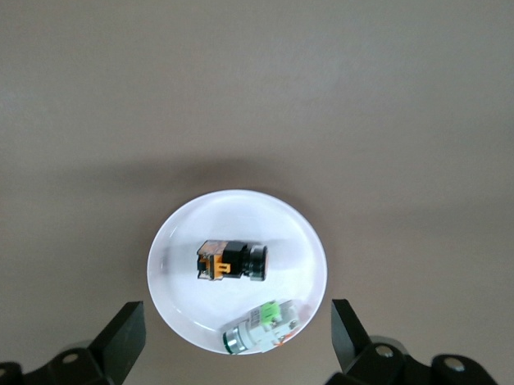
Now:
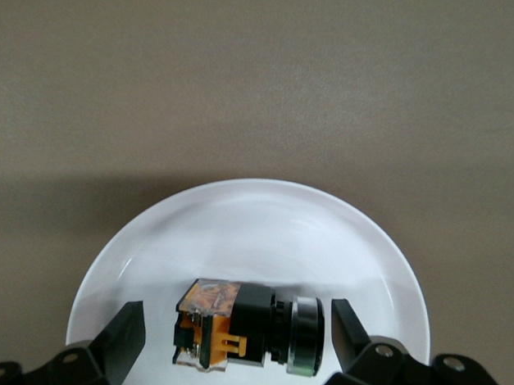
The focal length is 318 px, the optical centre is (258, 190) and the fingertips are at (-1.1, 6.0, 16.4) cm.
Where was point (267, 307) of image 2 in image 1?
[239, 251]
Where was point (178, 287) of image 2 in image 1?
[197, 244]
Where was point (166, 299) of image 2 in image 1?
[192, 250]
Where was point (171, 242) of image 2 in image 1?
[193, 222]
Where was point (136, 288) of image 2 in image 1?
[177, 246]
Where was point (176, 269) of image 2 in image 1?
[196, 235]
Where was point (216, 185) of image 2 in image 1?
[213, 193]
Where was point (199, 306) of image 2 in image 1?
[207, 252]
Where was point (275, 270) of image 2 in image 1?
[246, 233]
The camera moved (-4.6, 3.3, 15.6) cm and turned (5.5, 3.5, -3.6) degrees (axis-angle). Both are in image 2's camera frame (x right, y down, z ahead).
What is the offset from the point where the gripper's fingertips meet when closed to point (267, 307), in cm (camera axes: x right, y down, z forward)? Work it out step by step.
Match in image 1: (239, 251)
Lens distortion: small
Without the rotation = (239, 251) rotated by (-5.5, -3.5, 3.6) degrees = (214, 282)
Parallax in x = 214 - 267 = -53 px
Pixels from centre = 214 - 258 = -44 px
Depth = (focal length · move right - pixels from centre · move ahead) / parallax = (318 · (-4.6) - (-44) · 15.6) / (-53) = (-1462.8 - (-686.4)) / (-53) = -776.4 / (-53) = 14.6 cm
Right of the camera = (x - centre x) · depth / focal length = (267 - 258) · 14.6 / 318 = 0.4 cm
Down from the camera = (y - centre y) · depth / focal length = (307 - 190) · 14.6 / 318 = 5.4 cm
Offset = (right, down, depth) - fingertips = (0.4, 5.4, 14.6) - (-1.1, 6.0, 16.4) = (1.5, -0.6, -1.8) cm
Between the fingers? yes
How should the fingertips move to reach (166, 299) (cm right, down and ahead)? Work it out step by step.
Match in image 1: (192, 250)
Lens distortion: small, but there's too little parallax to triangulate reliably
Depth ≈ 16.6 cm
Right of the camera = (x - centre x) · depth / focal length = (166 - 258) · 16.6 / 318 = -4.8 cm
Down from the camera = (y - centre y) · depth / focal length = (299 - 190) · 16.6 / 318 = 5.7 cm
Offset = (right, down, depth) - fingertips = (-4.8, 5.7, 16.6) - (-1.1, 6.0, 16.4) = (-3.7, -0.3, 0.2) cm
Between the fingers? maybe
